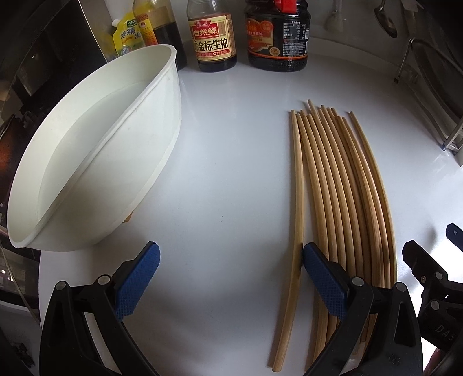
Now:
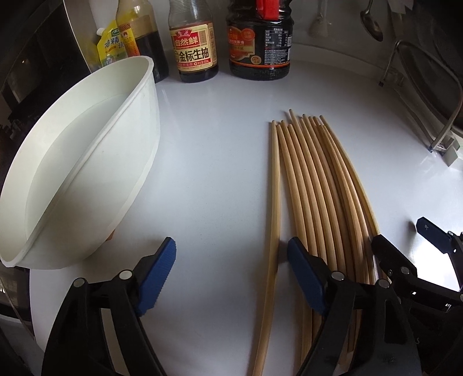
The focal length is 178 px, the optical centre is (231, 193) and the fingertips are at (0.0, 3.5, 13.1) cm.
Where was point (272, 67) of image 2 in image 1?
[290, 59]
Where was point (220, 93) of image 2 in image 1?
[239, 83]
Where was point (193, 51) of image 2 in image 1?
[212, 41]
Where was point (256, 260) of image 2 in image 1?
[279, 254]
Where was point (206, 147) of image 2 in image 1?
[226, 134]
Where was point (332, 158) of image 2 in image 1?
[351, 150]
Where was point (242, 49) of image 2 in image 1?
[261, 41]
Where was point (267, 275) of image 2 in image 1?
[291, 271]
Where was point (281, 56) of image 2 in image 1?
[299, 48]
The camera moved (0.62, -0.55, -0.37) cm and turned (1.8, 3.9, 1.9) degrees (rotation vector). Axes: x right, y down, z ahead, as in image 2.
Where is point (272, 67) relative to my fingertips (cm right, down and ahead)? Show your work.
Match in image 1: (290, 59)
Lens distortion: too large to triangulate
Estimated depth ≈ 20.7 cm
Right of the camera ≈ 6.0 cm
Down from the camera ≈ -18.3 cm
From the fingertips = (right, down, depth) − fingertips = (6.0, -18.3, 20.7) − (0.0, 3.5, 13.1) = (6.0, -21.8, 7.6) cm
Is that point where the fingertips would close? no
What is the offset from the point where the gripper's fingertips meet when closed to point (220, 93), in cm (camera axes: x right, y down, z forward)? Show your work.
Match in image 1: (239, 83)
Lens distortion: too large to triangulate
Estimated depth ≈ 21.5 cm
Right of the camera ≈ -1.5 cm
Down from the camera ≈ -13.7 cm
From the fingertips = (right, down, depth) − fingertips = (-1.5, -13.7, 21.5) − (0.0, 3.5, 13.1) = (-1.5, -17.2, 8.4) cm
Is that point where the fingertips would close? no
